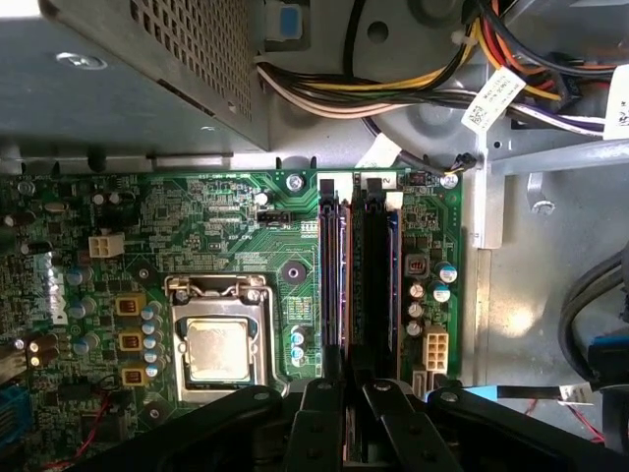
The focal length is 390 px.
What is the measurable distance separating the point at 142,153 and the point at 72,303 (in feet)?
0.274

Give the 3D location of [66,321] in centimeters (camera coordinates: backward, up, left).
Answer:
(-19.8, -4.2, 12.8)

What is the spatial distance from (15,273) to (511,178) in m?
0.257

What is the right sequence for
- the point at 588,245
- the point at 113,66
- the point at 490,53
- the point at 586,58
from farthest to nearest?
the point at 588,245 > the point at 586,58 > the point at 490,53 > the point at 113,66

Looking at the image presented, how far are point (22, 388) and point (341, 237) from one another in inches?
7.38

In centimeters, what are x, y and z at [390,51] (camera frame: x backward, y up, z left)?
(-18.4, 9.0, -3.6)

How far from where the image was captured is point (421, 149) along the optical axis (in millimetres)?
191

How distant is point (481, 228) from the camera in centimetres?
19.0

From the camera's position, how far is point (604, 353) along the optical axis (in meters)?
0.195

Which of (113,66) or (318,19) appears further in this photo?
(318,19)

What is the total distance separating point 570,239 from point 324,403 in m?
0.167

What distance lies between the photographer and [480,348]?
0.207m

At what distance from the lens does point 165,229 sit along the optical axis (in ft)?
0.623

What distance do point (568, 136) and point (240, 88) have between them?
0.151m

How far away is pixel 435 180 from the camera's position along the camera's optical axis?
0.599 feet

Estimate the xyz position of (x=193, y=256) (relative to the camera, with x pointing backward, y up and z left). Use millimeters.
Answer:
(-191, -8, 60)

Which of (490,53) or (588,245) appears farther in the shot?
(588,245)

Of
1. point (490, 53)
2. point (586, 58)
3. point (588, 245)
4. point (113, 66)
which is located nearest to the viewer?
point (113, 66)

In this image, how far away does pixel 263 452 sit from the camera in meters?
0.099

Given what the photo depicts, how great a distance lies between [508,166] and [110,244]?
7.24 inches

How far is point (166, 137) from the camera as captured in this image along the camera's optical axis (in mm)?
134

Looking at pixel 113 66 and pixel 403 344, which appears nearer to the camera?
pixel 113 66

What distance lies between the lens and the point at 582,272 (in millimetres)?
202
